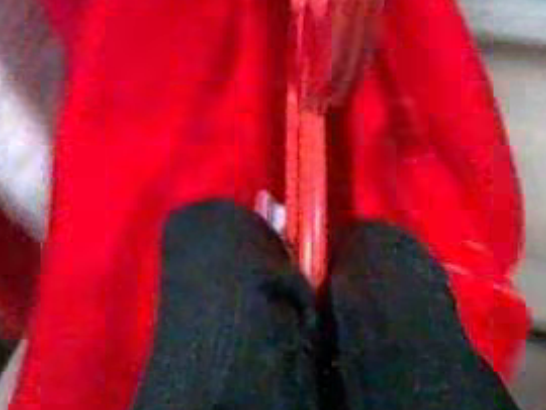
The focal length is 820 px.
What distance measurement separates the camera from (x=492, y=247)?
0.149 m

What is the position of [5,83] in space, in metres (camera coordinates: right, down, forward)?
(-0.138, -0.062, 0.410)

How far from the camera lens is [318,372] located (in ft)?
0.239

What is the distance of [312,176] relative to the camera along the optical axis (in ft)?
0.354

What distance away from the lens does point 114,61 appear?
0.152 m

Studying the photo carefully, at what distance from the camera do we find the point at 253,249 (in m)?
0.080

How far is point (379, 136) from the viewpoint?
0.137 meters

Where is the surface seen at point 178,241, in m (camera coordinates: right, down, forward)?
(-0.010, 0.004, 0.083)

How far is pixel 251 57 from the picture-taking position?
15.3 cm

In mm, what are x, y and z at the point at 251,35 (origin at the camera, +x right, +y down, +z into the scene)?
(-4, -32, 154)

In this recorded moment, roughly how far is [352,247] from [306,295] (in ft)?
0.038

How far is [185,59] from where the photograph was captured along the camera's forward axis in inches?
6.17

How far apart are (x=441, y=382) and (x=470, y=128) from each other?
82 millimetres

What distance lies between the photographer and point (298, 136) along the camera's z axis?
0.116m

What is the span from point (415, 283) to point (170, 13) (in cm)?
9.2
